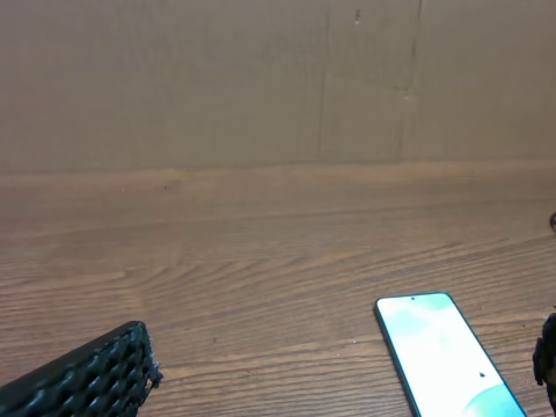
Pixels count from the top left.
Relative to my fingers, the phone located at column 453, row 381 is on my right.
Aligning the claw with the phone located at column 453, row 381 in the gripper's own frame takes 3.5 inches to the right and 6.5 inches down.
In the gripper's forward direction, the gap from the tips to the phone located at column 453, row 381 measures 4.9 inches.
